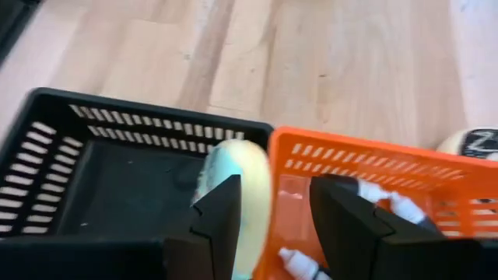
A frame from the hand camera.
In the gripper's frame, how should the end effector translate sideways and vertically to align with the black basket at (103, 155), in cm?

left 12.5, down 2.2

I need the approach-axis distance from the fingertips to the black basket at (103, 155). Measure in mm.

83

